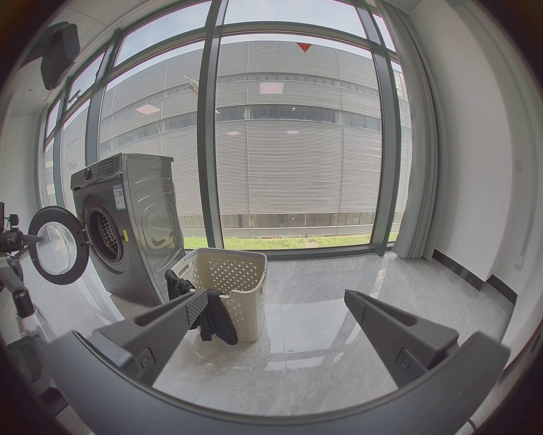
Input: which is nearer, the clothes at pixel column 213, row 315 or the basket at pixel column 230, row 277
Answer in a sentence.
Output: I'd say the clothes.
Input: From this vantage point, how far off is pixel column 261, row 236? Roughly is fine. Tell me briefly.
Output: 49 inches, roughly.
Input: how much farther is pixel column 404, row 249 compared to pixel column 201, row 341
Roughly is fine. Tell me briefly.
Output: Approximately 21 inches.
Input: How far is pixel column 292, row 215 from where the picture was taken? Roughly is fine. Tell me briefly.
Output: 47 inches from the camera.
